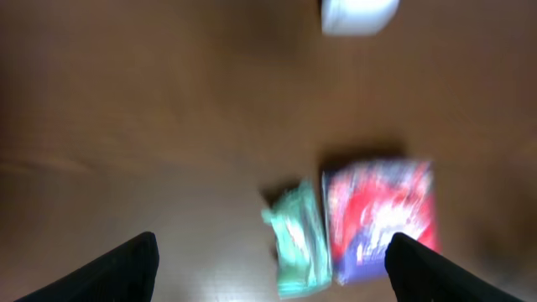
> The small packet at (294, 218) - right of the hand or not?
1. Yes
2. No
1. Yes
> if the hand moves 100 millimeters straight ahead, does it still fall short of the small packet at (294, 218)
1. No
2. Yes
2. Yes
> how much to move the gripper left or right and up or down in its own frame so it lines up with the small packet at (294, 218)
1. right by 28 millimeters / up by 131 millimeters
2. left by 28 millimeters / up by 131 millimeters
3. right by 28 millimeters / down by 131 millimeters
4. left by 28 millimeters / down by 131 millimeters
3. right by 28 millimeters / down by 131 millimeters
